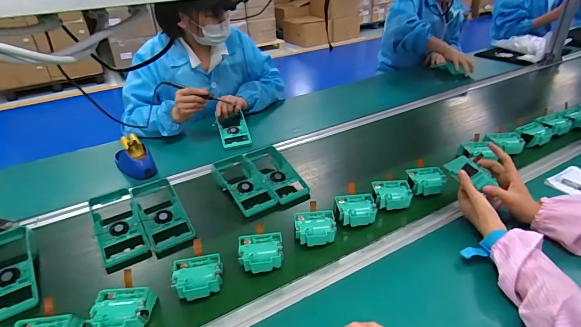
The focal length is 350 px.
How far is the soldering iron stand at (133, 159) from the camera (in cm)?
88.1
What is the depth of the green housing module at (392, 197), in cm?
73.6
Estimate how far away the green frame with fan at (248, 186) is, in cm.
80.1
